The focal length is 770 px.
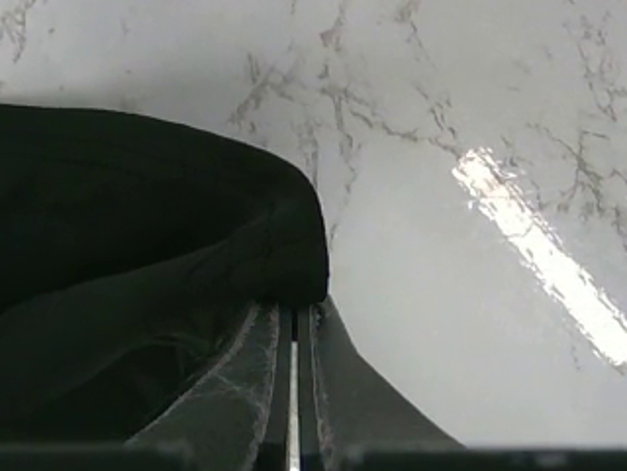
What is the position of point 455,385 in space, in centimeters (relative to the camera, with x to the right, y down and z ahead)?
(5.0, 5.3, 27.4)

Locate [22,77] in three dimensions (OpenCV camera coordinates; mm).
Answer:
(-108, -59, 281)

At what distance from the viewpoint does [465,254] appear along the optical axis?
0.884 ft

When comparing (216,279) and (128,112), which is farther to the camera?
(128,112)

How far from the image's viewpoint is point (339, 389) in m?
0.096

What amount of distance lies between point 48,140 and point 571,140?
18.3 centimetres

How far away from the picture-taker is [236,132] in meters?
0.274

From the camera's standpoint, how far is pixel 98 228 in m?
0.268

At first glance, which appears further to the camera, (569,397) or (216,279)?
(569,397)

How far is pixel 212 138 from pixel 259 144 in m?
0.022

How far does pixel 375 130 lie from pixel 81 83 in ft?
0.359

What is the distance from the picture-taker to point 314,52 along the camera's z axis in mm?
269

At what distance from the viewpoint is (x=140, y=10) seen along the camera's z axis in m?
0.274

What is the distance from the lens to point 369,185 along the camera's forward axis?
271 millimetres

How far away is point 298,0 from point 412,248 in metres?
0.096

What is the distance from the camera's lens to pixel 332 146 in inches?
10.67

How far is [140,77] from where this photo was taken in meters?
0.276

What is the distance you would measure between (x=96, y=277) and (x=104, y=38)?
87 millimetres

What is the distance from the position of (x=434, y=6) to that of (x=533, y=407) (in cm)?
14.4

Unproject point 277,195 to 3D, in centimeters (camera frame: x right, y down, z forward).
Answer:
(-1.2, -1.3, 24.9)

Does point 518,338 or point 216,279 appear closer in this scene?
point 216,279
